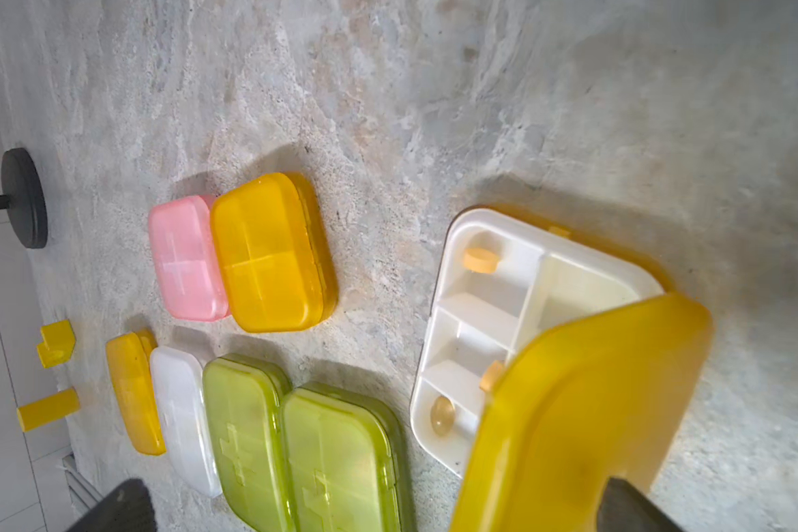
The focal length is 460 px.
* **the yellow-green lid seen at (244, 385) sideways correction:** Left 0.07 metres
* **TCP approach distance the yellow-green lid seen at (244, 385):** 0.14 metres
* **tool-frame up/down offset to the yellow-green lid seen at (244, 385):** Down 0.10 metres
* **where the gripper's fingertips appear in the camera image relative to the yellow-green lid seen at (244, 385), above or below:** Below
